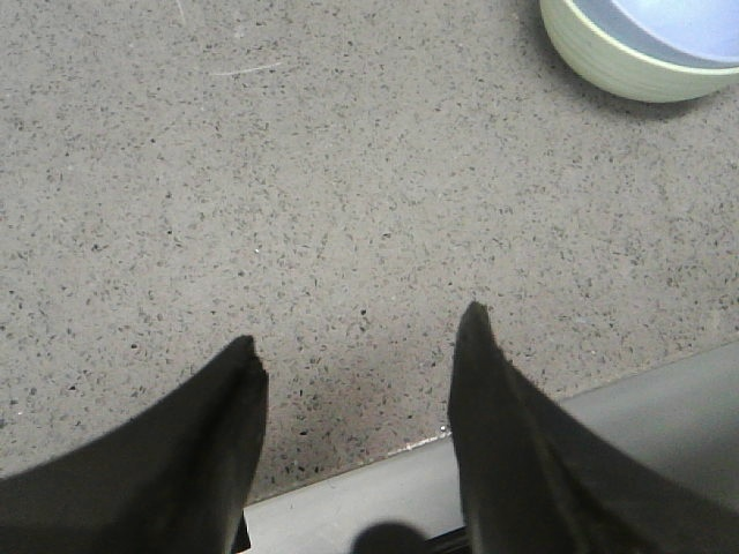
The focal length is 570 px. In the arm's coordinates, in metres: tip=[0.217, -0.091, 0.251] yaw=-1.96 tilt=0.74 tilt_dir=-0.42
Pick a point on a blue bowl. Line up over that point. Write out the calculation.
Blue bowl: pixel (694, 34)
Where the gripper would land: (348, 451)
Offset right in the picture ≈ 0.193 m
Offset up in the picture ≈ 0.234 m
Picture right, in the arm's axes = (cos(yaw), sin(yaw)) = (cos(-1.96), sin(-1.96)) = (-0.379, -0.925)
Picture up, in the arm's axes = (-sin(yaw), cos(yaw)) = (0.925, -0.379)
Move = offset right × picture right + offset up × picture up = 0.193 × (-0.379, -0.925) + 0.234 × (0.925, -0.379) = (0.143, -0.267) m
Target = tip + move = (0.217, -0.091) + (0.143, -0.267) = (0.360, -0.358) m
Length of the move = √(0.143² + (-0.267)²) = 0.303 m
Lined up already (within 0.02 m)? 0.303 ≥ 0.02, so no
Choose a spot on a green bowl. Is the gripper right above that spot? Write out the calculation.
Green bowl: pixel (619, 69)
Where the gripper would land: (348, 451)
Offset right in the picture ≈ 0.126 m
Offset up in the picture ≈ 0.179 m
Picture right, in the arm's axes = (cos(yaw), sin(yaw)) = (cos(-1.96), sin(-1.96)) = (-0.379, -0.925)
Picture up, in the arm's axes = (-sin(yaw), cos(yaw)) = (0.925, -0.379)
Move = offset right × picture right + offset up × picture up = 0.126 × (-0.379, -0.925) + 0.179 × (0.925, -0.379) = (0.118, -0.184) m
Target = tip + move = (0.217, -0.091) + (0.118, -0.184) = (0.335, -0.275) m
Length of the move = √(0.118² + (-0.184)²) = 0.219 m
Lined up (within 0.02 m)? 0.219 ≥ 0.02, so no
